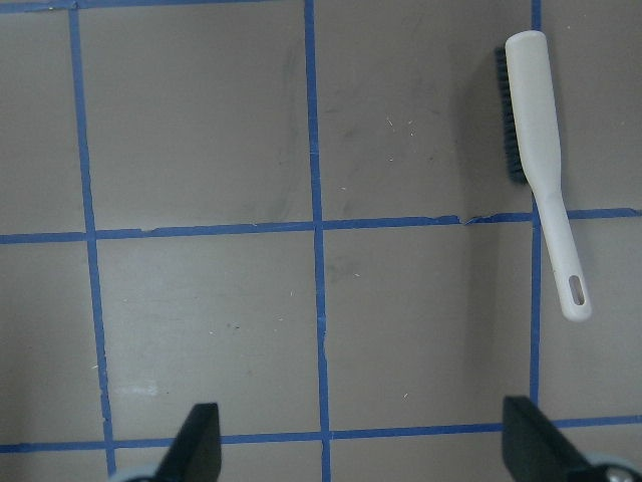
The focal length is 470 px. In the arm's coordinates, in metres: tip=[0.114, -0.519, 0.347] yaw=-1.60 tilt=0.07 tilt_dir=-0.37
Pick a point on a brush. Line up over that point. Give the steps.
Brush: at (532, 136)
Going straight down, the gripper lands at: (330, 282)
Gap right in the image ≈ 0.196 m
Gap up in the image ≈ 0.143 m
Image right, in the arm's axes = (cos(yaw), sin(yaw)) = (cos(-1.60), sin(-1.60)) = (-0.029, -1.000)
Image up, in the arm's axes = (-sin(yaw), cos(yaw)) = (1.000, -0.029)
Move = gap right × image right + gap up × image up = 0.196 × (-0.029, -1.000) + 0.143 × (1.000, -0.029) = (0.137, -0.200) m
New position = tip + move = (0.114, -0.519) + (0.137, -0.200) = (0.251, -0.719) m
Distance to move = √(0.137² + (-0.200)²) = 0.242 m
Lined up before the move (within 0.02 m)? 0.242 ≥ 0.02, so no
